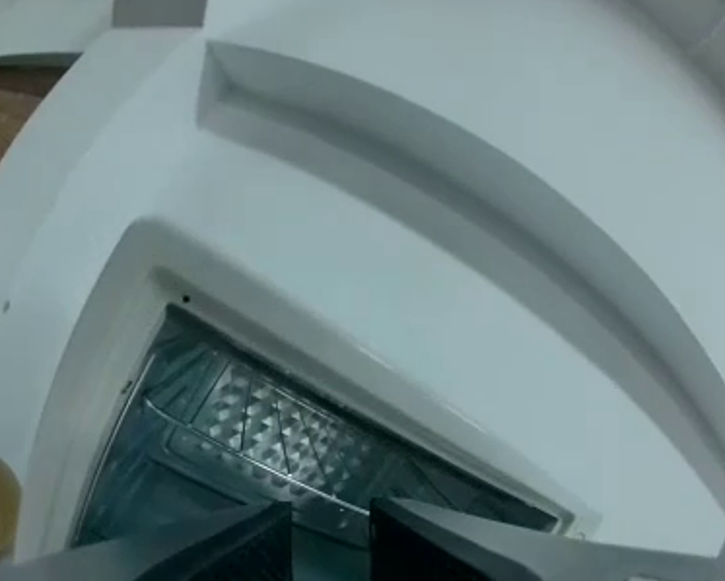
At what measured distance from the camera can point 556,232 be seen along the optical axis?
56.1cm

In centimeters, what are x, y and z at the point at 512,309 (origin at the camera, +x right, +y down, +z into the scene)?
(30.9, 3.2, 58.0)

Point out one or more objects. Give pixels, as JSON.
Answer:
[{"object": "wire rack", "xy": [238, 444]}]

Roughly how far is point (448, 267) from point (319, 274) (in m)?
0.253

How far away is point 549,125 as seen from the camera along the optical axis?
51.9 cm

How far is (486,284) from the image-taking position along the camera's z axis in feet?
1.925

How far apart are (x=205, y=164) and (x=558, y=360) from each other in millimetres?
884

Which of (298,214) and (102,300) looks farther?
(298,214)

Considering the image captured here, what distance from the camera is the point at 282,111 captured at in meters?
0.653

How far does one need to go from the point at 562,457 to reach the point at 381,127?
799mm

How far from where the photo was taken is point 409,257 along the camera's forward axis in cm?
58.5

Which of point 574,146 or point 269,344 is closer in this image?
point 269,344

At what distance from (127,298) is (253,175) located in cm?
58.5

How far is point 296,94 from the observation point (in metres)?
0.613

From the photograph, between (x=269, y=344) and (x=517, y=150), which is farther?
(x=517, y=150)

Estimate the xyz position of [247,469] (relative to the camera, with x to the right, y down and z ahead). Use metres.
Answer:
(-0.146, 0.224, 0.310)

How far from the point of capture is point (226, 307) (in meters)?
0.104

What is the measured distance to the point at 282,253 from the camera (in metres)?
0.565
